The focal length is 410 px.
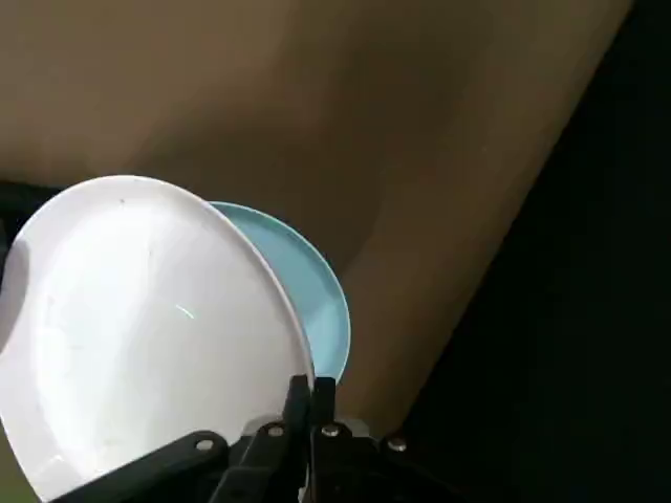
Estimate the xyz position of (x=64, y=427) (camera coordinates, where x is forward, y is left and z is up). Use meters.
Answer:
(0.178, 0.121, -0.077)

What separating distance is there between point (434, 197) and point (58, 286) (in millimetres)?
397

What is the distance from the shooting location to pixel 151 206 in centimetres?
16.0

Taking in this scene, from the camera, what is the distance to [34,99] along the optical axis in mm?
225

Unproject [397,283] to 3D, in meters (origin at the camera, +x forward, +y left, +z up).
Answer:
(0.524, -0.079, -0.039)

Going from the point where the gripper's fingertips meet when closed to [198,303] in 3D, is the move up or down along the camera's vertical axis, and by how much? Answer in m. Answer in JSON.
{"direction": "up", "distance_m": 0.034}

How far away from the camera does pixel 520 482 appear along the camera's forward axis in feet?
1.853

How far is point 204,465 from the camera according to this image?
0.097 meters

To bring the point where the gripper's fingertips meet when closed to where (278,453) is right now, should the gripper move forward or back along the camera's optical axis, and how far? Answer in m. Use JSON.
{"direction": "back", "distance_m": 0.057}

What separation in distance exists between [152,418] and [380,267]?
342mm

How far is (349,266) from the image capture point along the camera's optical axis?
0.453 m

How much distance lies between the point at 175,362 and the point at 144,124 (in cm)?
17.0

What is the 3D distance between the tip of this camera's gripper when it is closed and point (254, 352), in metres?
0.029

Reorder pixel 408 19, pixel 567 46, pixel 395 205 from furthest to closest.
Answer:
pixel 567 46 → pixel 395 205 → pixel 408 19

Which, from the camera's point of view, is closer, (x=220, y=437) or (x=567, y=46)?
(x=220, y=437)

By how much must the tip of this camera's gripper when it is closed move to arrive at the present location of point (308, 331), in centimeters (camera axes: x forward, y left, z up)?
(13.5, 1.2, -0.1)

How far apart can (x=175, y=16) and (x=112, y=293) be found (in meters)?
0.178

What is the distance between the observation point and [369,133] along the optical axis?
37.9cm

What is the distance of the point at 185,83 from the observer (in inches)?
10.50

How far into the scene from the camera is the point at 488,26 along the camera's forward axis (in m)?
0.403

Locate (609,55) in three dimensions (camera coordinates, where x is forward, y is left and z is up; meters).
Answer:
(0.546, -0.370, 0.269)

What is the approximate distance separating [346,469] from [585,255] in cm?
55.8

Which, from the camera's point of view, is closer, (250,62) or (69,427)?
(69,427)

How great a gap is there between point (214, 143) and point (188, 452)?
24.3 centimetres

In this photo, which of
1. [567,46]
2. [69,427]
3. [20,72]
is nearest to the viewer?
[69,427]

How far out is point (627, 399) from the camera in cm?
48.4

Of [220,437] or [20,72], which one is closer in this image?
[220,437]
